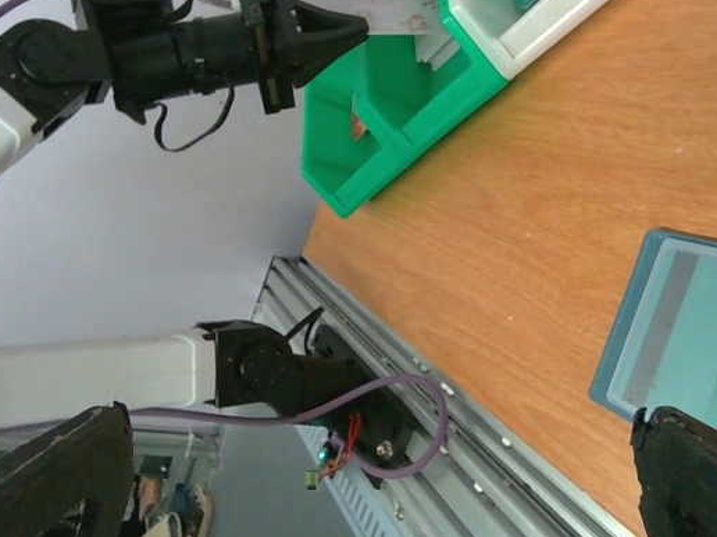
the point at (688, 457) distance to camera: 8 cm
the point at (28, 386) ↔ the point at (266, 57) distance: 29 cm
the point at (185, 285) vs the point at (613, 446) farther: The point at (185, 285)
